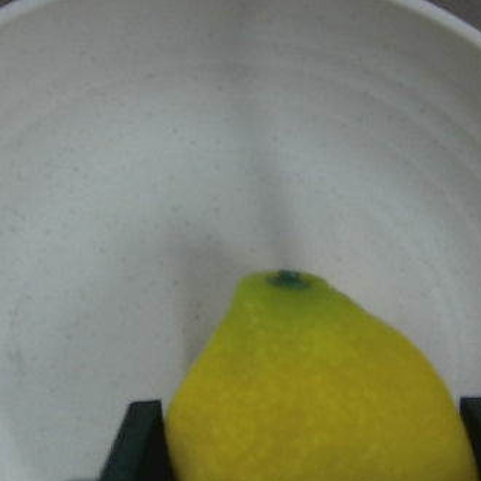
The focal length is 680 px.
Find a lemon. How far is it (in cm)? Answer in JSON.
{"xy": [312, 424], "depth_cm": 11.8}
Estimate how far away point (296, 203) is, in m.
0.164
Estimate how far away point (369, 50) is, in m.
0.151
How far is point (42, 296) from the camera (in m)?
0.161
